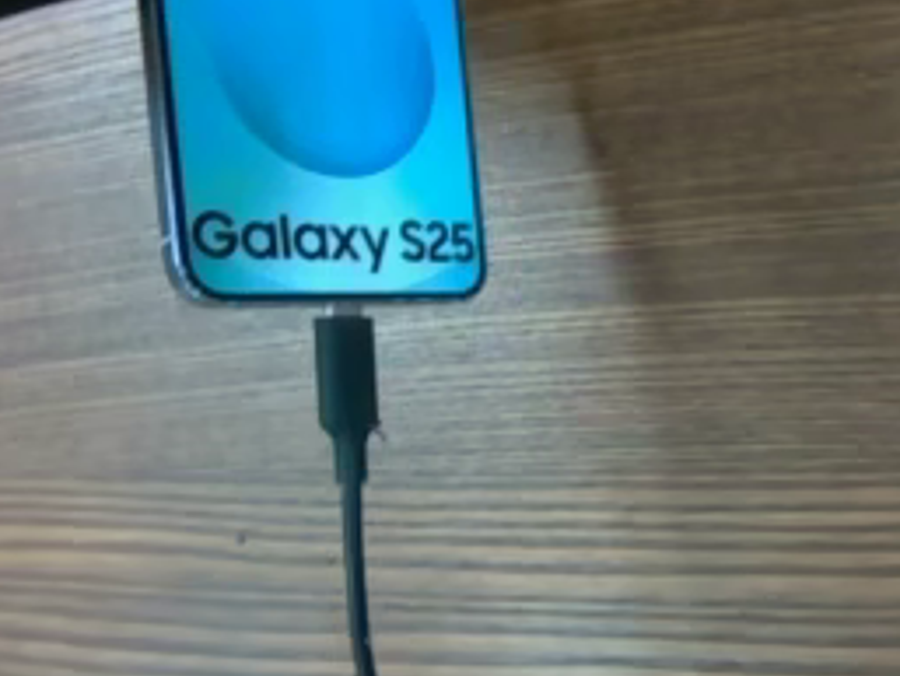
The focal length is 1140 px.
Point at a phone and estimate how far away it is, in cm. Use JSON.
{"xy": [302, 26], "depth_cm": 22.4}
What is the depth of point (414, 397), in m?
0.311
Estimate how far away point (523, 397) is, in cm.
30.1
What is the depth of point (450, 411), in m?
0.308
